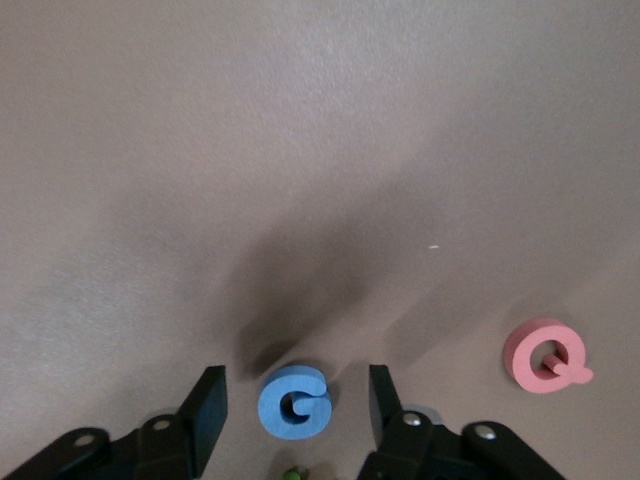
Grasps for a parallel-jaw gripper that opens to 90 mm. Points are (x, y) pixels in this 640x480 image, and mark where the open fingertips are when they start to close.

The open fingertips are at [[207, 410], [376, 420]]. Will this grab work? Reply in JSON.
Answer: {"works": true}

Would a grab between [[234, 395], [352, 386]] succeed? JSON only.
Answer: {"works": true}

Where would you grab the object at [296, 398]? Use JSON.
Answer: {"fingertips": [[234, 399], [353, 400]]}

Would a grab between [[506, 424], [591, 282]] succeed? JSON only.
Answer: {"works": true}

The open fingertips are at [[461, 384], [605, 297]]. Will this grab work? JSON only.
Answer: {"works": true}

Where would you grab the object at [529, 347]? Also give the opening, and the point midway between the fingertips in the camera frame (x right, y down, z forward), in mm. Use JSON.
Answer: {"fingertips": [[500, 398], [582, 306]], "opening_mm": 55, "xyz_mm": [98, 51, 173]}

